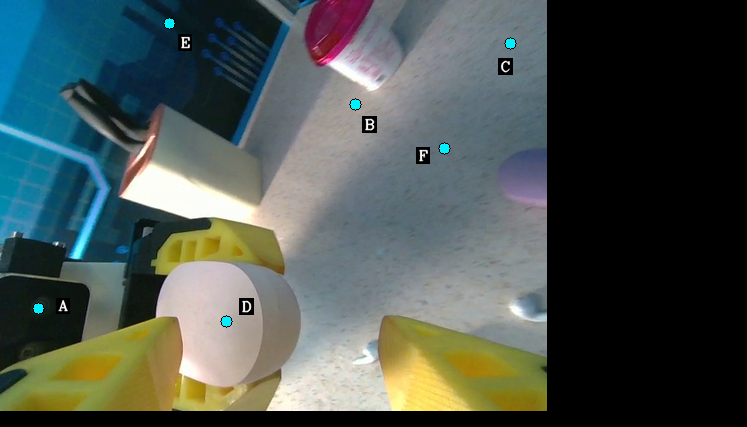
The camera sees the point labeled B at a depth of 475 mm.
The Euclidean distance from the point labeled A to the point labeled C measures 427 mm.
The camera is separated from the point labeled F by 341 mm.
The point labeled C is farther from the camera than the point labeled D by 217 mm.
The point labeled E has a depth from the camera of 681 mm.
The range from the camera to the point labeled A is 135 mm.
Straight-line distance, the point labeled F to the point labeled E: 607 mm.
